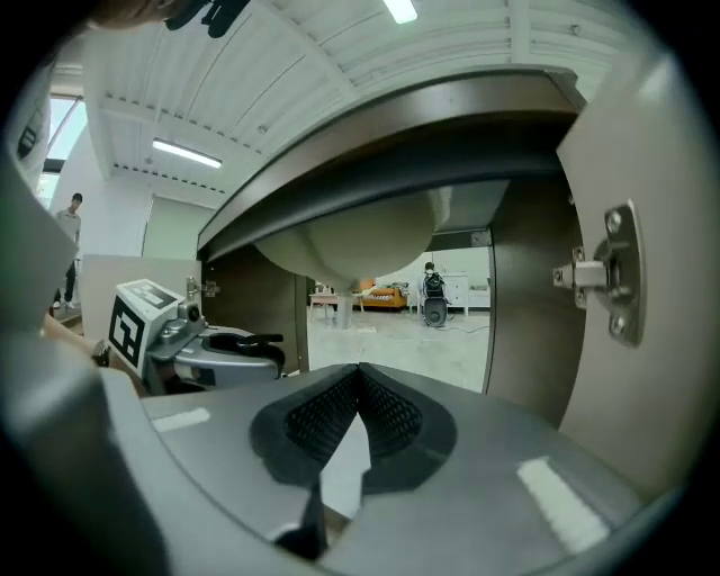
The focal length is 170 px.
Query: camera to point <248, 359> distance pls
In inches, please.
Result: Around 5.7 in.
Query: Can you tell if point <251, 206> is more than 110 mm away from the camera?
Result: Yes
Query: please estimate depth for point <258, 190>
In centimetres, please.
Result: 20.0 cm from the camera.
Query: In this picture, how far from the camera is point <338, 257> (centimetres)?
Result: Estimated at 31.8 cm.
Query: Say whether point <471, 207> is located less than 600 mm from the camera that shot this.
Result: Yes
